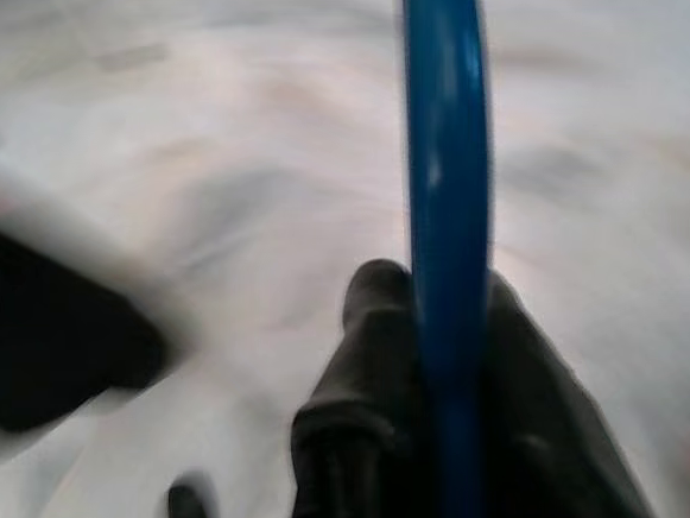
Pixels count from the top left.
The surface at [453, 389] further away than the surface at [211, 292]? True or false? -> false
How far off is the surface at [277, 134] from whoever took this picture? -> 0.774 meters
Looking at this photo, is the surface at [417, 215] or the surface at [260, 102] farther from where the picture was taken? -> the surface at [260, 102]
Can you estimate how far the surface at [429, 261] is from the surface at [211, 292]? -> 0.713 meters
